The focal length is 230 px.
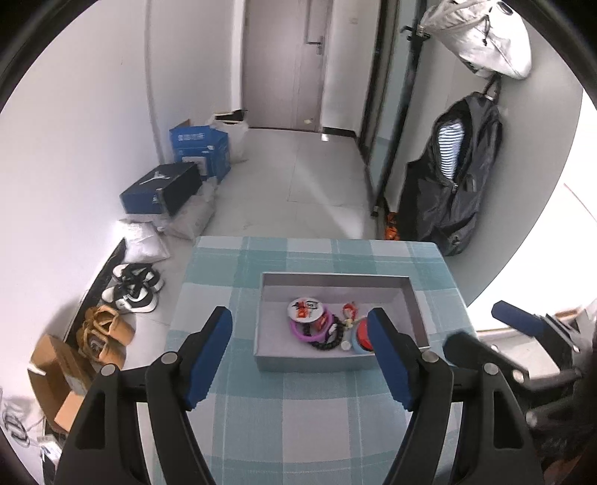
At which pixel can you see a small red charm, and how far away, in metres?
[350, 310], 0.276 metres

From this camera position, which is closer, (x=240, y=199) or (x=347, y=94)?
(x=240, y=199)

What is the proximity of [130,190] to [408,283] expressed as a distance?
1.054m

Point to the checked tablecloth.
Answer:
[317, 418]

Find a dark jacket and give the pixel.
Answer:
(455,187)

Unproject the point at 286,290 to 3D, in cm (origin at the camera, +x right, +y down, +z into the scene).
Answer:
(-1.4, 4.3, 27.2)

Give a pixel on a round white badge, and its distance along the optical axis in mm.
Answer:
(305, 309), 268 mm

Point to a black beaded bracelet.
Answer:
[332,344]

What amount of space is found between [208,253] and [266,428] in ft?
0.861

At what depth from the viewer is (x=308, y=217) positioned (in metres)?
1.130

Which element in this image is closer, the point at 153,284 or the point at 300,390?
the point at 300,390

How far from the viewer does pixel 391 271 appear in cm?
34.6

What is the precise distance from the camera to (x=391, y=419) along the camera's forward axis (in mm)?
196

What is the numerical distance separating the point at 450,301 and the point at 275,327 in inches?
10.86

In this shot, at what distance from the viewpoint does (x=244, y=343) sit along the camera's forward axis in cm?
25.3

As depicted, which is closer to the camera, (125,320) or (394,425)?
(394,425)

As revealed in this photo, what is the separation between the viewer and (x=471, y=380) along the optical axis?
0.060m

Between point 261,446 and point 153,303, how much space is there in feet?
2.296

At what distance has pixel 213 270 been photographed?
320 mm

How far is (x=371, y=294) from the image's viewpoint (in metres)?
0.284

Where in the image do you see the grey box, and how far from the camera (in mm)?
(412, 299), 246 mm

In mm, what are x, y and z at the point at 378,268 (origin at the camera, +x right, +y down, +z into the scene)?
(127, 22, 349)

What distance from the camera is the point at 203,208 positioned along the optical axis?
962mm
